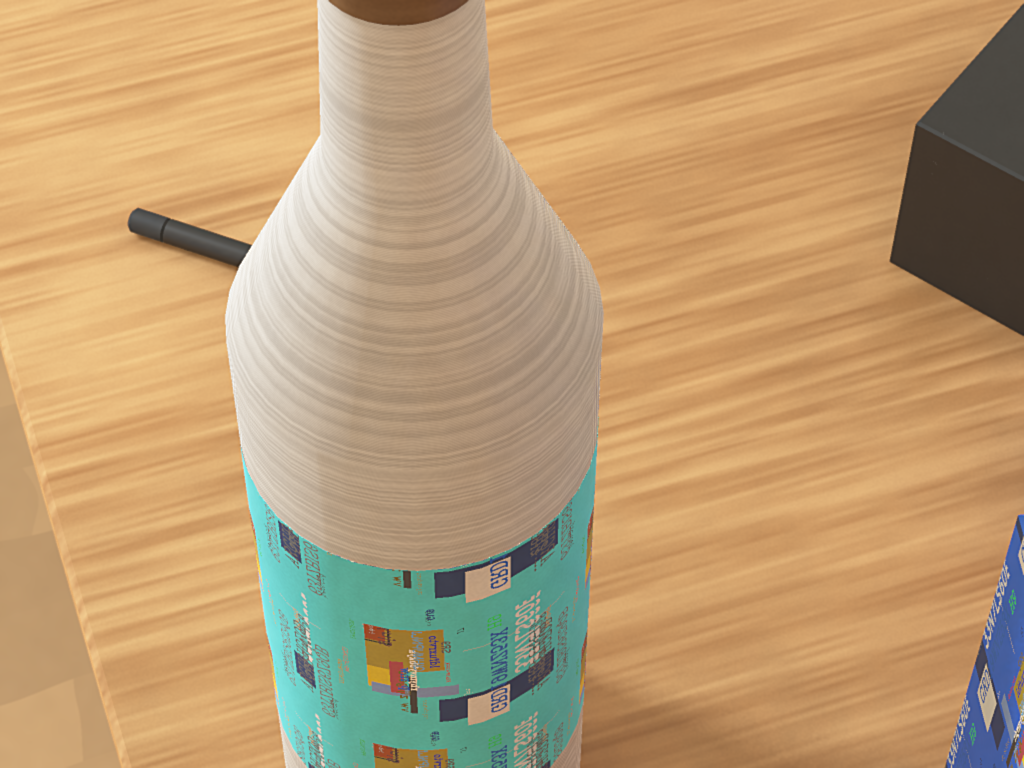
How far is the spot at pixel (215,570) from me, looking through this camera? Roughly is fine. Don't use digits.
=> Seven hundred seven millimetres
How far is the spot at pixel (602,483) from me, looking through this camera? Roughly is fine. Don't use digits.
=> Seven hundred twenty-four millimetres
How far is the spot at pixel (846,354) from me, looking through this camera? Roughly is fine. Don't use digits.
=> Seven hundred fifty-one millimetres
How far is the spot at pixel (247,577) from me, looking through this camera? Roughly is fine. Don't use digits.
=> Seven hundred five millimetres
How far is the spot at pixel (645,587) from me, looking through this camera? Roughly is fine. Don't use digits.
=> Seven hundred four millimetres
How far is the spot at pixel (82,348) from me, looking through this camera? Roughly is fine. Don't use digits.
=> Seven hundred fifty-one millimetres
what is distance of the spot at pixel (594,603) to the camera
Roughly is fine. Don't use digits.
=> Seven hundred one millimetres
